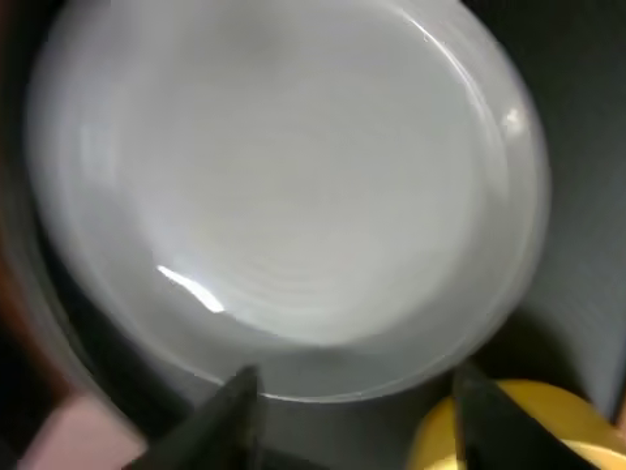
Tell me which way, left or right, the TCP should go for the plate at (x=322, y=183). For the plate at (x=322, y=183), it's left.
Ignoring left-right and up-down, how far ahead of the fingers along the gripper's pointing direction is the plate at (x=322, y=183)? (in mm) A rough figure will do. Estimated 92 millimeters.
